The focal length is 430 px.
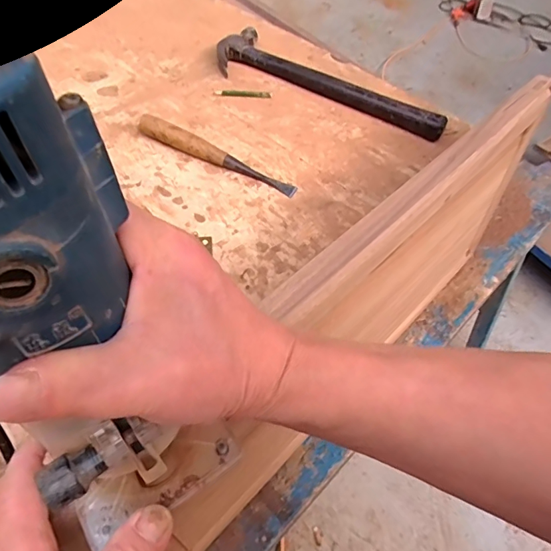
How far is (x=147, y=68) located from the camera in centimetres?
73.2

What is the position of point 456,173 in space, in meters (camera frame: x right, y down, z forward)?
(0.183, -0.103, 0.437)

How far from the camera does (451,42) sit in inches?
89.45

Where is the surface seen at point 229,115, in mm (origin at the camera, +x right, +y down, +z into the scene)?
(-70, -243, 658)

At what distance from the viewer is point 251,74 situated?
723 mm

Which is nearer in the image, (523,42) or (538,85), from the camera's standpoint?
(538,85)

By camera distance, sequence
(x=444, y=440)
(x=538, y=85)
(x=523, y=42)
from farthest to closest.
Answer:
(x=523, y=42) → (x=538, y=85) → (x=444, y=440)

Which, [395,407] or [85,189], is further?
[395,407]

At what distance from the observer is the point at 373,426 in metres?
0.192

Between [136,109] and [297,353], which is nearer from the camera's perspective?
[297,353]

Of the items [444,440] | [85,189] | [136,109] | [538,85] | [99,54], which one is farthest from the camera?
[99,54]

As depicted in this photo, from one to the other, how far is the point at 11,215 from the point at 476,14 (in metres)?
2.854

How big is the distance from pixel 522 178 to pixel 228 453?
98.6cm

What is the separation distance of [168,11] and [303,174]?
0.529m

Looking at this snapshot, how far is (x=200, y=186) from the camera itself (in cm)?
56.3

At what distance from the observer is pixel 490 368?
0.674 ft

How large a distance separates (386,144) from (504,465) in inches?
20.88

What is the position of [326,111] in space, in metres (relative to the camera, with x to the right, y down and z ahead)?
(0.081, -0.257, 0.677)

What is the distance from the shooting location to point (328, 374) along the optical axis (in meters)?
0.193

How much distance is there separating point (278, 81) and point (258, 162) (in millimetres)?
203

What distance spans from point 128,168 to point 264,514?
1.580 ft

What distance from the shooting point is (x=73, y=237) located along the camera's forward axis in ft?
0.421

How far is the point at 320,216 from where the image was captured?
546 mm
